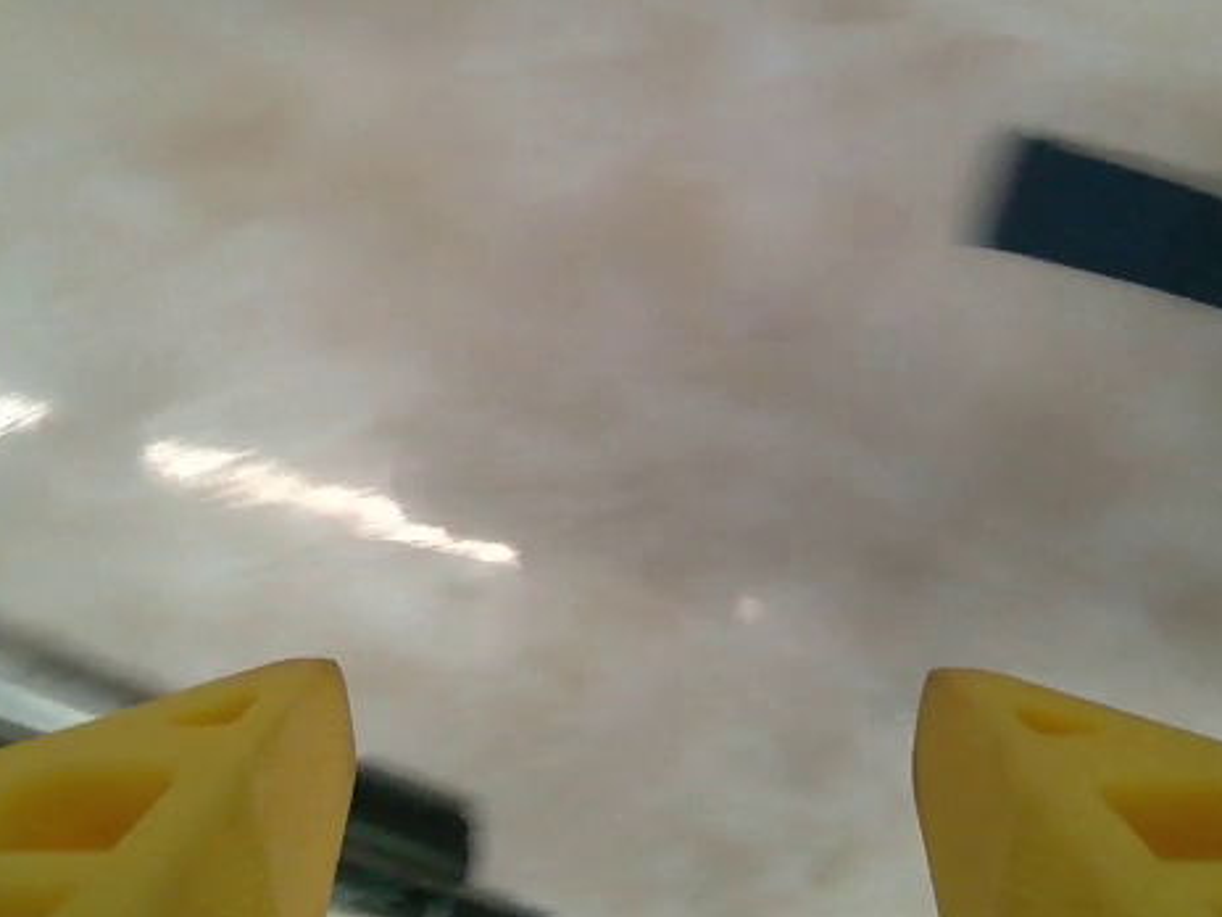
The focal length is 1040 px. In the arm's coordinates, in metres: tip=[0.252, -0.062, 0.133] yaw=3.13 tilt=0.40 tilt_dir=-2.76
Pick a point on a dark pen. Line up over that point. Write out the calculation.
Dark pen: at (420, 857)
Going straight down, the gripper lands at: (411, 352)
Offset right in the image ~ -0.005 m
Offset up in the image ~ -0.118 m
Image right, in the arm's axes = (cos(yaw), sin(yaw)) = (cos(3.13), sin(3.13)) = (-1.000, 0.012)
Image up, in the arm's axes = (-sin(yaw), cos(yaw)) = (-0.012, -1.000)
Move = offset right * image right + offset up * image up = -0.005 * (-1.000, 0.012) + (-0.118) * (-0.012, -1.000) = (0.006, 0.118) m
Goal = tip + move = (0.252, -0.062) + (0.006, 0.118) = (0.258, 0.056) m
Distance to move = sqrt(0.006**2 + 0.118**2) = 0.118 m
Lined up to begin with (within 0.02 m)? 0.118 >= 0.02, so no
